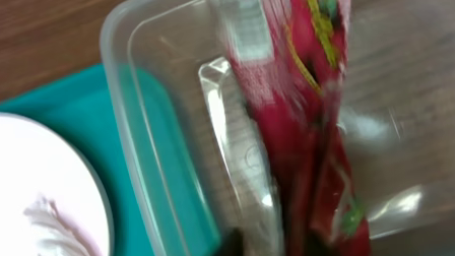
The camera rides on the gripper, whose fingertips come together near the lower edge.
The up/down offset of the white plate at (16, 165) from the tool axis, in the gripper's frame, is 65 millimetres down.
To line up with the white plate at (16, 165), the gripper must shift left.
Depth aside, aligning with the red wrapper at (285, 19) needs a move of 4 millimetres to the right and 57 millimetres up.
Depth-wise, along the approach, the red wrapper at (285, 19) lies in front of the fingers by 46 millimetres.
